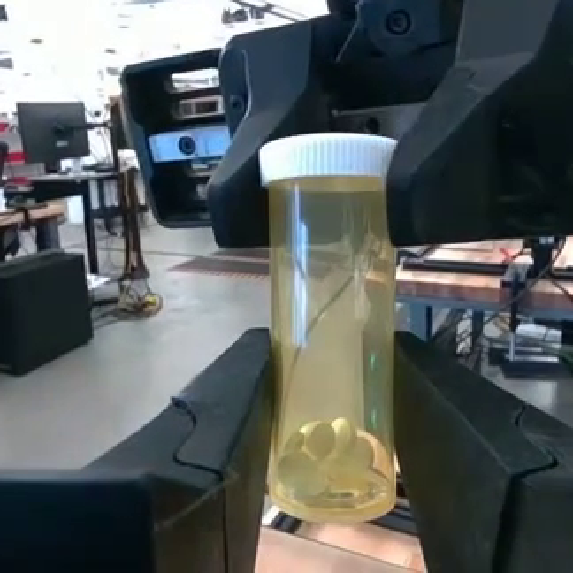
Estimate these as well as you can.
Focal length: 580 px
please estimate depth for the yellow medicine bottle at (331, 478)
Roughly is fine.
around 9cm
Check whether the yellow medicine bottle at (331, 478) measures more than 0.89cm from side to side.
yes
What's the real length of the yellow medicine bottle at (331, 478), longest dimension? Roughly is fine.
around 6cm
